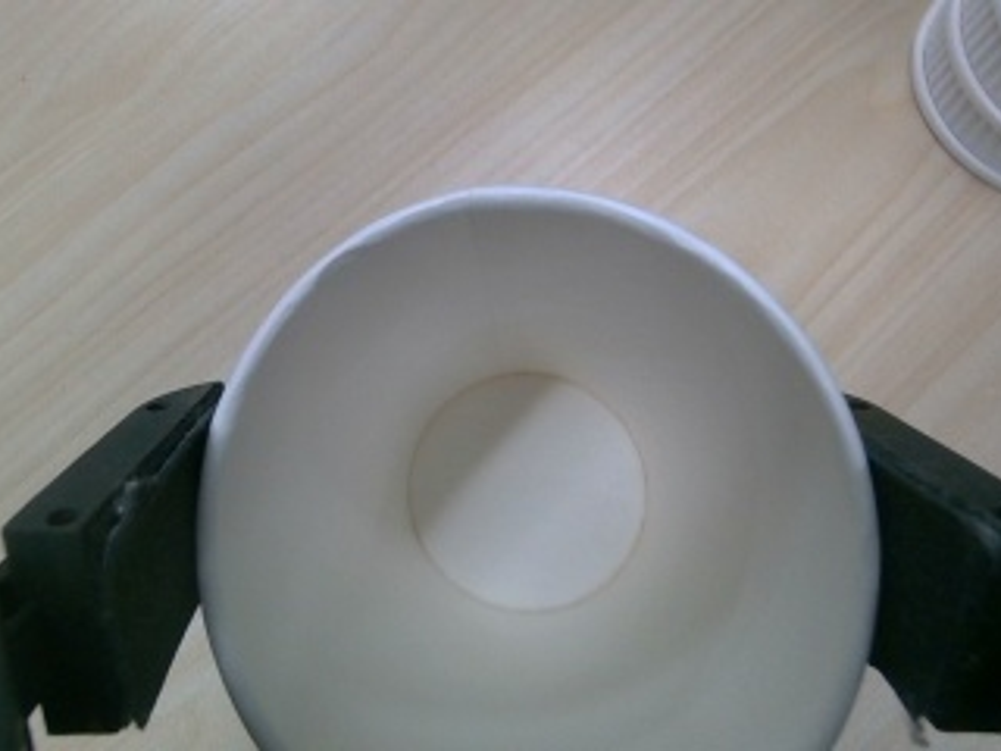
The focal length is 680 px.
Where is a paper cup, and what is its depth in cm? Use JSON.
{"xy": [539, 539], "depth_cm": 12.3}
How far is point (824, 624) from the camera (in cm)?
7.2
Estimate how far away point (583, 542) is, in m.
0.121
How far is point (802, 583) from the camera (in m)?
0.076
